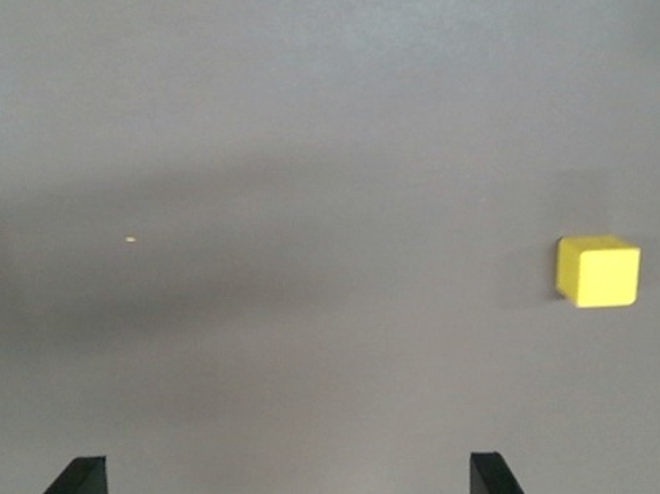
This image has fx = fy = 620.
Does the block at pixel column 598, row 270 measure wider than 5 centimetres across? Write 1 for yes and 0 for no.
1
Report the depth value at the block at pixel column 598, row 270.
51.2 centimetres, roughly.
